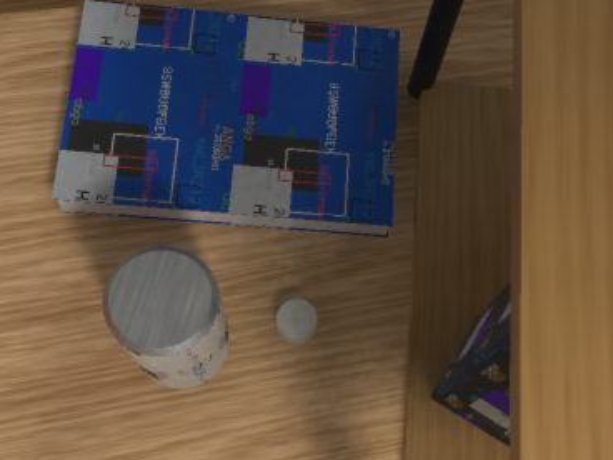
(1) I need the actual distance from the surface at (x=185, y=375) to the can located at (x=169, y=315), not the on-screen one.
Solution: 7.5 cm.
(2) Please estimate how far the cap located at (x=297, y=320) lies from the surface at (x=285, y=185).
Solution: 10.1 cm.
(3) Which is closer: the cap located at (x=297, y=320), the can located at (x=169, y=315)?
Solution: The can.
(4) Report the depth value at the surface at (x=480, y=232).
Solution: 61.3 cm.
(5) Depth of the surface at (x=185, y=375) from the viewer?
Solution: 53.3 cm.
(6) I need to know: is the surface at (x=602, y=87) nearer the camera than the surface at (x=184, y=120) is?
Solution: Yep.
